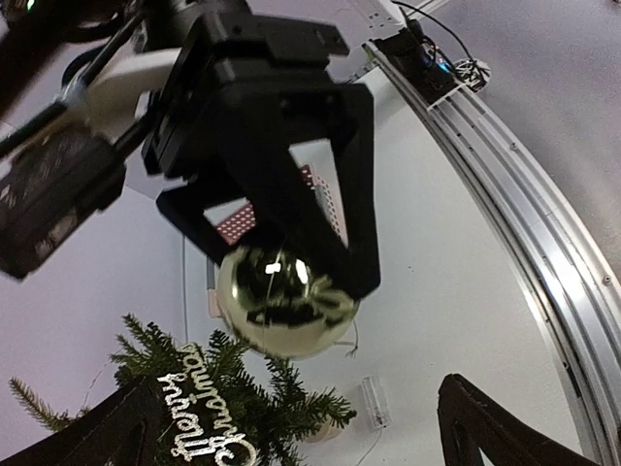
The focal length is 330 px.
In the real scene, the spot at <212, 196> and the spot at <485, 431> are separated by 0.140 m, point to point.
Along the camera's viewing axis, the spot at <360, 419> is 0.436 m out.
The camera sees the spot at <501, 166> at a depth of 0.436 m.
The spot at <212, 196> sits 0.150 m from the camera.
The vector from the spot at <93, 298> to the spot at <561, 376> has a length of 0.865 m.
